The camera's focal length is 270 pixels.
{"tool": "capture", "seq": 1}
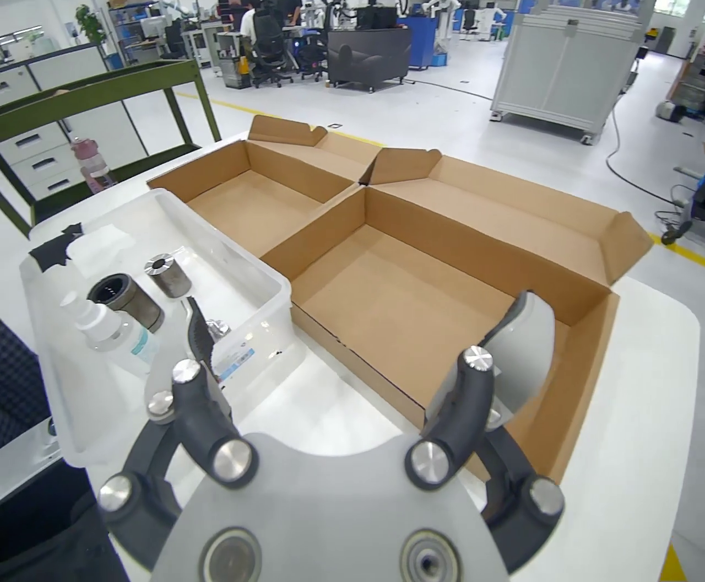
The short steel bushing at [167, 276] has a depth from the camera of 33.6 centimetres.
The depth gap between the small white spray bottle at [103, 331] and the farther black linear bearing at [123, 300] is 7.3 centimetres.
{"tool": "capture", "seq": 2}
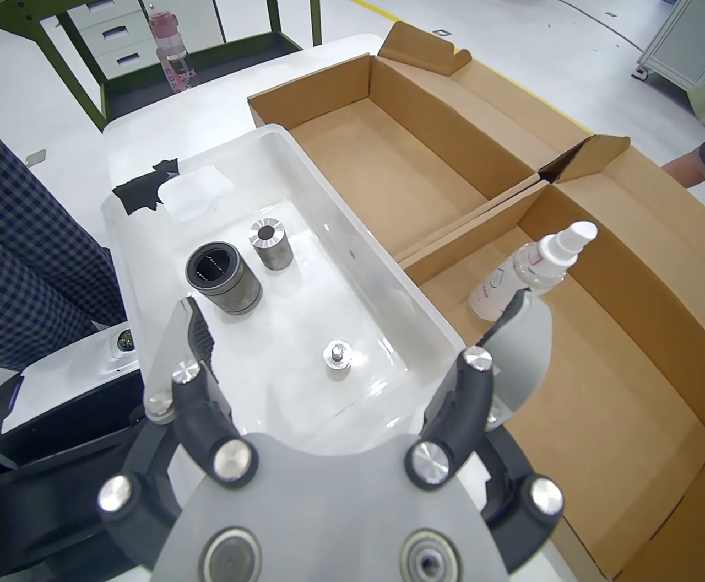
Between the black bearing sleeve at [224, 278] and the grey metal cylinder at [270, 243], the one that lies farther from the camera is the grey metal cylinder.
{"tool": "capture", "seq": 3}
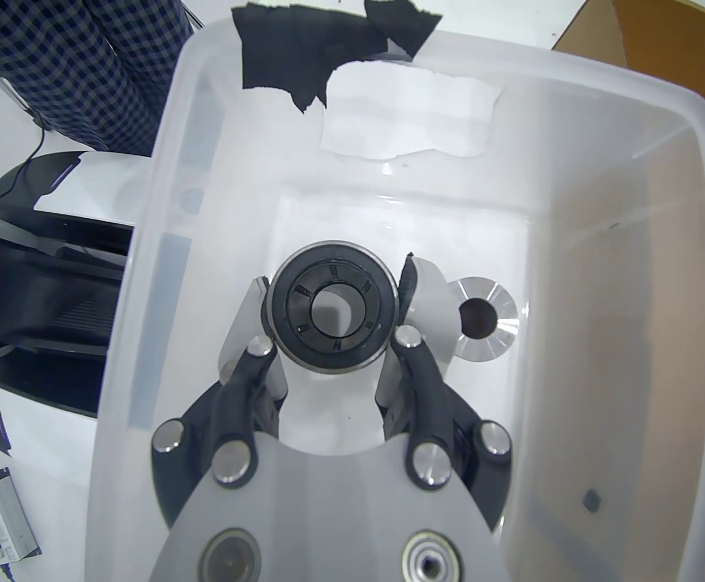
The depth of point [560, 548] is 10.8 centimetres.
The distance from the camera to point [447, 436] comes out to 6.3 centimetres.
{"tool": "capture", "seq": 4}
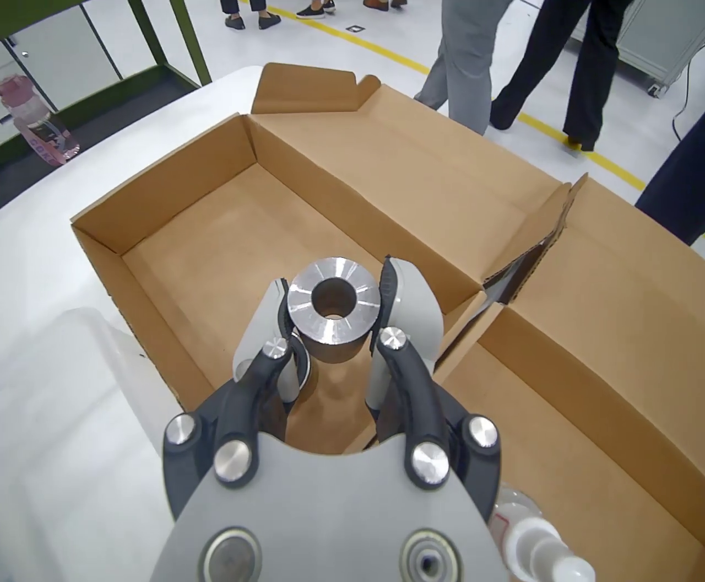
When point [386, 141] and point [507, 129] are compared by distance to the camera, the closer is point [386, 141].
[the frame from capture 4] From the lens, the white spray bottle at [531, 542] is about 9.1 centimetres away.
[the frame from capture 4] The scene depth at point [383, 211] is 22.6 centimetres.
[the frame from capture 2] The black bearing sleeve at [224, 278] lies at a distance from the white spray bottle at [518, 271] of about 24.2 centimetres.
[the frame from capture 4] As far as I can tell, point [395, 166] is 29.4 centimetres from the camera.
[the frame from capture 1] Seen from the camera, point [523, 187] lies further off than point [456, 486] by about 38.8 centimetres.
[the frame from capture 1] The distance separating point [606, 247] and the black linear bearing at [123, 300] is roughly 60.2 centimetres.
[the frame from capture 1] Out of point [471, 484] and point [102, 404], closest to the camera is point [471, 484].
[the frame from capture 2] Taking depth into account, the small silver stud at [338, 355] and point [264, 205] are 22.9 centimetres apart.
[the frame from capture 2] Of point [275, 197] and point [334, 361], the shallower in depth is point [334, 361].
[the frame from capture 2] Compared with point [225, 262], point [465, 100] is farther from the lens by 11.4 centimetres.
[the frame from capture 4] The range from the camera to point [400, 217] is 22.5 centimetres.
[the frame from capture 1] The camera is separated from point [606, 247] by 32.4 centimetres.
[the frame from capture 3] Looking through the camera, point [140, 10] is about 35.6 centimetres away.
